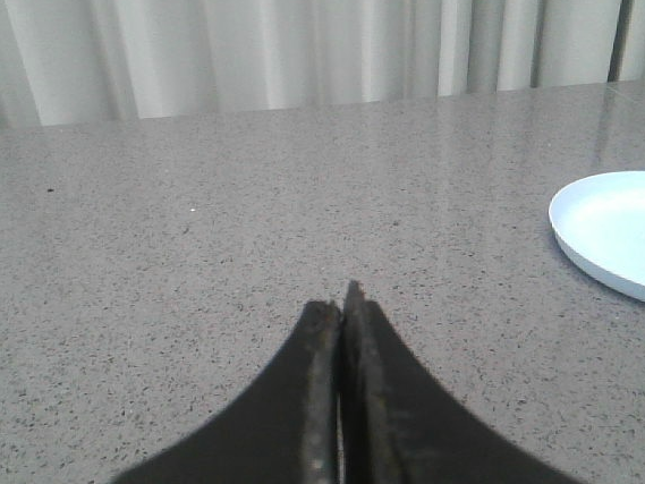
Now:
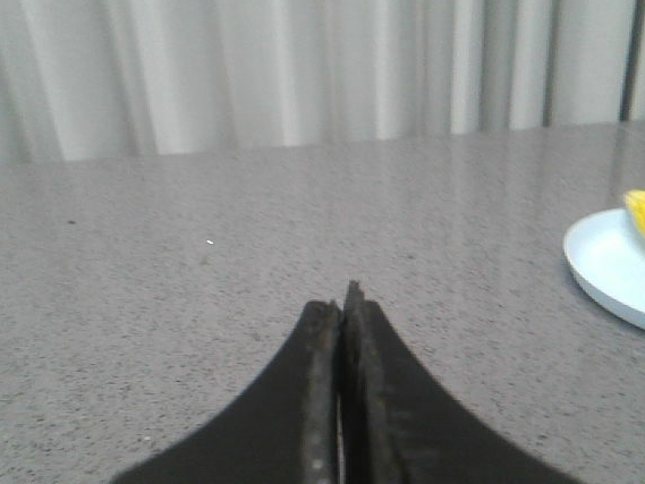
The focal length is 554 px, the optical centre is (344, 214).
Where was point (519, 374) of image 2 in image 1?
[500, 340]
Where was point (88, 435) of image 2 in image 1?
[72, 409]
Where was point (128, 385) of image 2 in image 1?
[111, 358]
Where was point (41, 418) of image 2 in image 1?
[23, 393]
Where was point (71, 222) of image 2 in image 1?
[50, 190]
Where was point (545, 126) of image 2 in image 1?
[533, 87]
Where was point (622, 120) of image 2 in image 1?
[611, 81]
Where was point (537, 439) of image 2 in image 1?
[517, 404]
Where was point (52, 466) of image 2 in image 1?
[36, 439]
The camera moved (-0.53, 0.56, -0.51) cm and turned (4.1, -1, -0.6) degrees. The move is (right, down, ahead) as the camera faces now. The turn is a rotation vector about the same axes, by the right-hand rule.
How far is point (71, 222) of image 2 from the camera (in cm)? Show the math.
In image 1: (50, 190)
Lens distortion: small
Without the rotation = (50, 190) rotated by (-4.1, 1, 0.6) degrees = (63, 227)
Disparity in x = 63 - 71 = -8 px, too small to triangulate
Depth by eye: about 57.5 cm
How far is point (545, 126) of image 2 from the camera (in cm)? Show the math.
In image 1: (533, 87)
Lens distortion: small
Without the rotation = (533, 87) rotated by (-4.1, 1, 0.6) degrees = (542, 129)
Disparity in x = 542 - 545 = -3 px, too small to triangulate
Depth by eye: about 82.4 cm
